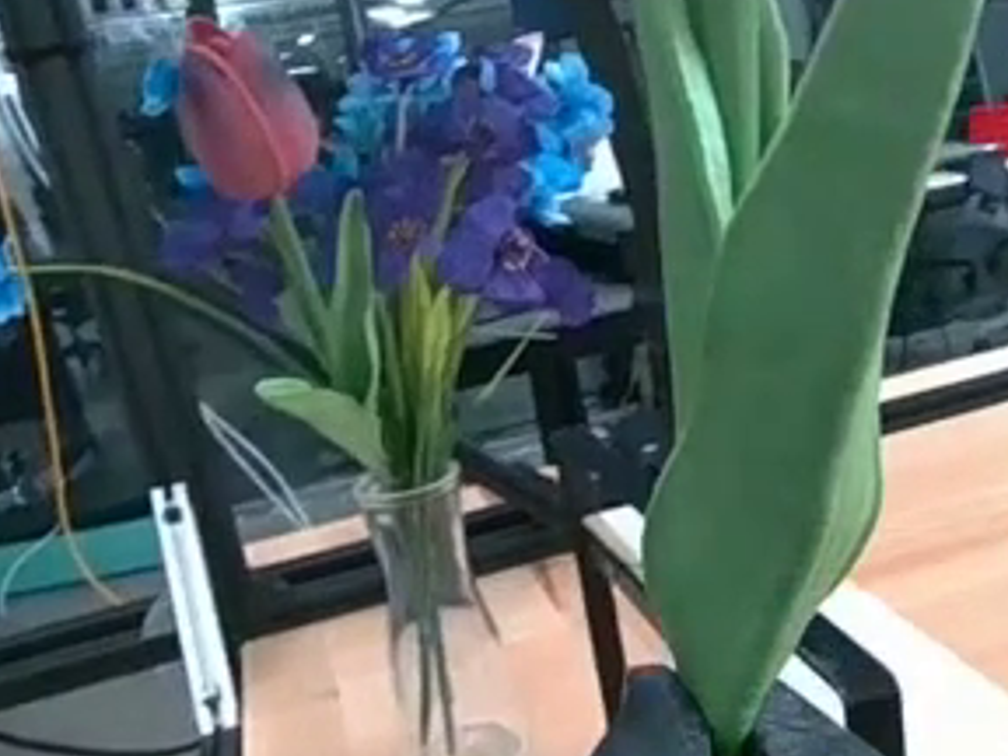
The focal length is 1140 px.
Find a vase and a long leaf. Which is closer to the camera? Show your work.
Vase: pixel (446, 649), depth ≈ 50.8 cm
Long leaf: pixel (764, 505), depth ≈ 9.4 cm
Compare the depths: 9.4 < 50.8
Closer: long leaf
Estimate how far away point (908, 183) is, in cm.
8.6
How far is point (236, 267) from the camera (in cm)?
39.2
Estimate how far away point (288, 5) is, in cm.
335.5
